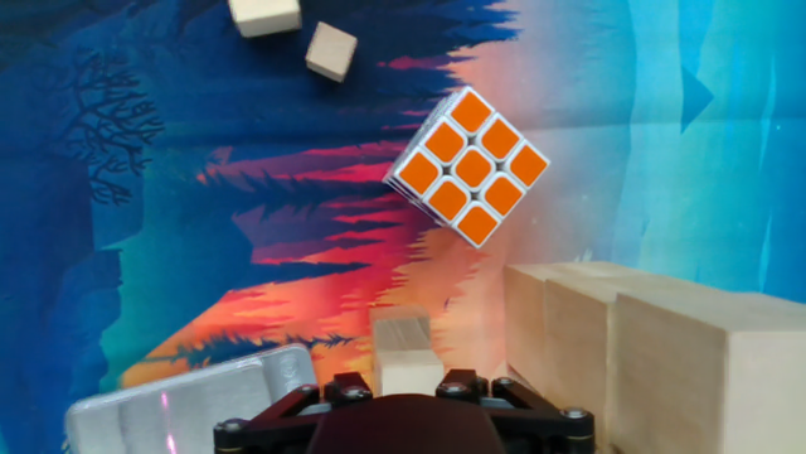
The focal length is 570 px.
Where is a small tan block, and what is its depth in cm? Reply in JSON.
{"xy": [409, 371], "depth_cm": 27.0}
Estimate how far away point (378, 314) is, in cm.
31.0
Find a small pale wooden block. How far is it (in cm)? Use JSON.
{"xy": [331, 49], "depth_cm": 28.6}
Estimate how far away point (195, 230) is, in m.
0.30
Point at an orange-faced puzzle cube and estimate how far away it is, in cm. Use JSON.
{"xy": [466, 170], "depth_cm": 26.7}
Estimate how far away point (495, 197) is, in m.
0.27
